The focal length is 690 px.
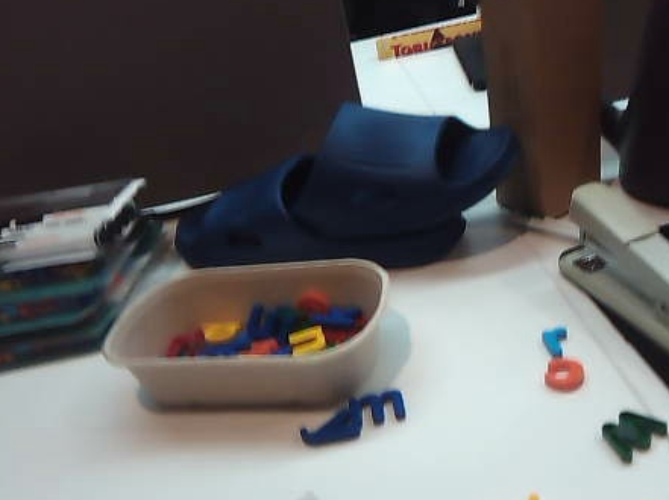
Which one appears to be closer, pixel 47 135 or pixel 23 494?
pixel 23 494

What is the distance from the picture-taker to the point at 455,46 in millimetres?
1135

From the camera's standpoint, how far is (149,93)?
691mm

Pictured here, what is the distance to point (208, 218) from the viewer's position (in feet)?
2.050

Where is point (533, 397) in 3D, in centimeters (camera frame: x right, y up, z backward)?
(11.6, -8.7, -39.6)

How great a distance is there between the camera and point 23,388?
53.4 cm

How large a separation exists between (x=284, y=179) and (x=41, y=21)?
272mm

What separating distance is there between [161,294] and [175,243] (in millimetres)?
152

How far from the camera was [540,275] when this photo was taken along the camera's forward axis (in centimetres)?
50.8

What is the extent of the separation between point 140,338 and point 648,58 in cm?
44.6

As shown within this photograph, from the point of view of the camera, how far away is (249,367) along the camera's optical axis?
1.358ft

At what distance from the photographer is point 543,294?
48.5cm

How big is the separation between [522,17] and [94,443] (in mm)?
423

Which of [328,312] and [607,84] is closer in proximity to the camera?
[328,312]

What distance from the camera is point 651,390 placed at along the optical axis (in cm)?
37.9

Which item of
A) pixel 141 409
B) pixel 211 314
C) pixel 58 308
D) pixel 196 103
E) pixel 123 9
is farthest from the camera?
pixel 196 103

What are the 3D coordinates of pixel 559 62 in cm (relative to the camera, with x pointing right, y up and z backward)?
(17.1, 14.3, -52.1)
